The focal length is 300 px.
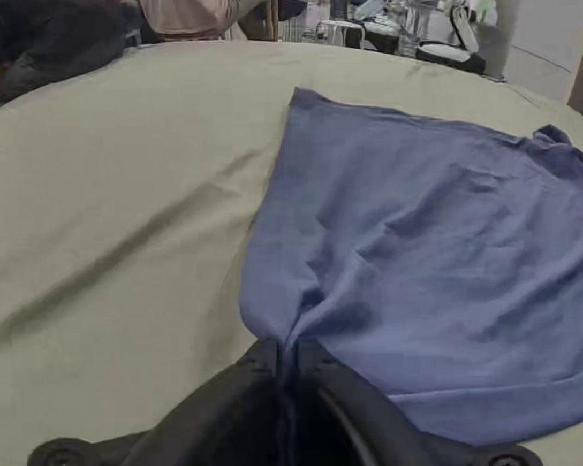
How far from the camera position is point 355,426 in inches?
2.57

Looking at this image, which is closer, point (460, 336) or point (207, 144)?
point (460, 336)

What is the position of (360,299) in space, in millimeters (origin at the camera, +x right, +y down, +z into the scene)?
(42, 40, 178)

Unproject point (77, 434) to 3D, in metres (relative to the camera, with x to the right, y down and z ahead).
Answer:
(-0.113, 0.110, 0.113)

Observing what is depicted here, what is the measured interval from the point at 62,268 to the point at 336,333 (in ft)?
0.667

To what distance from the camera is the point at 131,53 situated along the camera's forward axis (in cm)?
82.2

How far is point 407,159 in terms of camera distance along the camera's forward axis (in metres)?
0.308

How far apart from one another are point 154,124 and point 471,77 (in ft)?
3.151

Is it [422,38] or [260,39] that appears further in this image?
[422,38]

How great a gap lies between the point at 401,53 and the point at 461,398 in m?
3.848

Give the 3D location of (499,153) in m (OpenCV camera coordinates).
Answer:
(0.289, -0.106, 0.350)

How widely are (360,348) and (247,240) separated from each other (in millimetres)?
118

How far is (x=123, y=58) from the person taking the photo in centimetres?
77.2

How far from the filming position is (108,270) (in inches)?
7.73

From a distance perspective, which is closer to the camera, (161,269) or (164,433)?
(164,433)

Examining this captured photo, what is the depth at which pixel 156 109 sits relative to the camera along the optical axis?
422mm

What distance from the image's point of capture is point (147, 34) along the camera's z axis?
4.298ft

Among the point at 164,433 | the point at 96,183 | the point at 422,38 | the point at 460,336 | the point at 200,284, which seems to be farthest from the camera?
the point at 422,38

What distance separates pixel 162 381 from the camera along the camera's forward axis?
0.146 metres

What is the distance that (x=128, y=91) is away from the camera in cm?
50.2

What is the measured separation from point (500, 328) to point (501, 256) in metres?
0.072

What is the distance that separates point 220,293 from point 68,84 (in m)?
0.794

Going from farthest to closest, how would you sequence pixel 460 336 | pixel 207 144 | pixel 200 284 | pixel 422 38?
pixel 422 38
pixel 207 144
pixel 200 284
pixel 460 336
